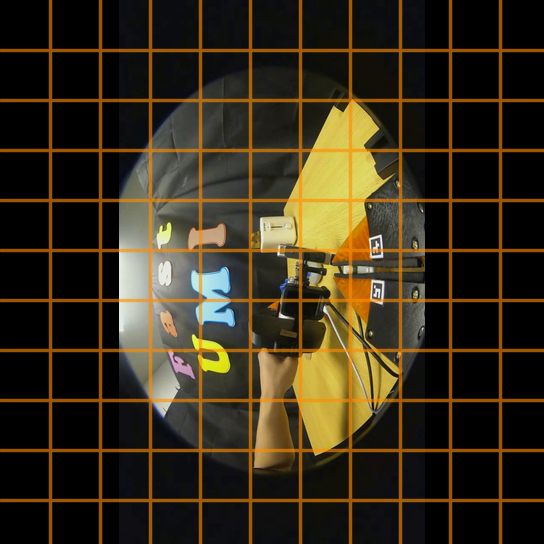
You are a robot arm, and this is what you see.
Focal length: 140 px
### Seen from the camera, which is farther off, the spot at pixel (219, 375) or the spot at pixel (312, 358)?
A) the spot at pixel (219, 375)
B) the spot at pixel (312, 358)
A

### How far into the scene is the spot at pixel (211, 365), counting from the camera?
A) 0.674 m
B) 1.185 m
A

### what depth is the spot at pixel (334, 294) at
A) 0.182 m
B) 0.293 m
B

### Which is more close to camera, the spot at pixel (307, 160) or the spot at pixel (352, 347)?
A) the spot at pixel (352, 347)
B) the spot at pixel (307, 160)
A

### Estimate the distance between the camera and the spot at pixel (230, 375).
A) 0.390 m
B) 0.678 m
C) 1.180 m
B

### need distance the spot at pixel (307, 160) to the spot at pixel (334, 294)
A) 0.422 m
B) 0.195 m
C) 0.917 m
A

